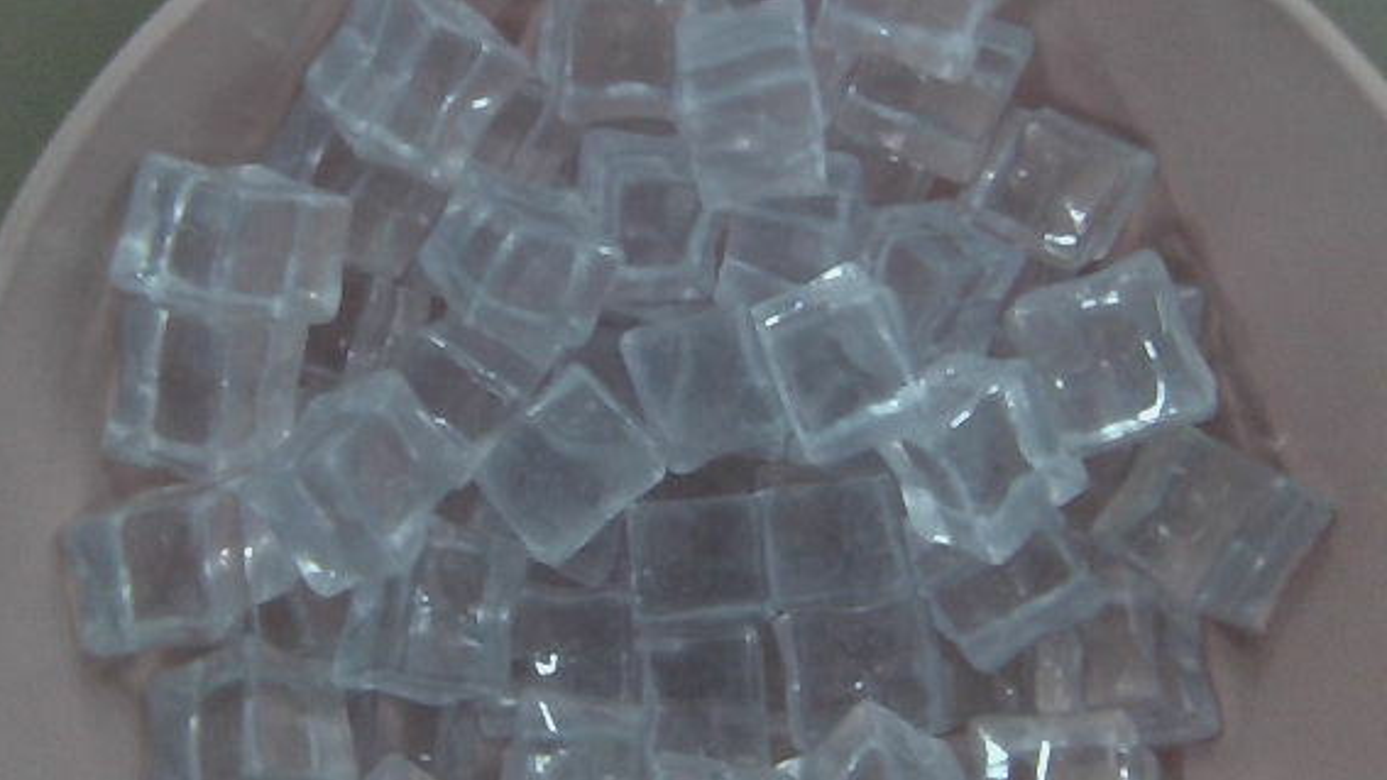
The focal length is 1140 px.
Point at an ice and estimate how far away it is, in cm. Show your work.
Location: (1204, 519)
Opposite edges: (1167, 595), (1251, 460)
Apparent span = √((1251 − 1167)² + (595 − 460)²) = 159 px
True span ≈ 2.5 cm
Depth = focal length × true span ÷ apparent span = 1140 × 2.5 ÷ 159 = 17.9 cm
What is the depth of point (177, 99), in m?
0.156
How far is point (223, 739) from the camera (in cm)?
16.6
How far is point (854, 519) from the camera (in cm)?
18.2
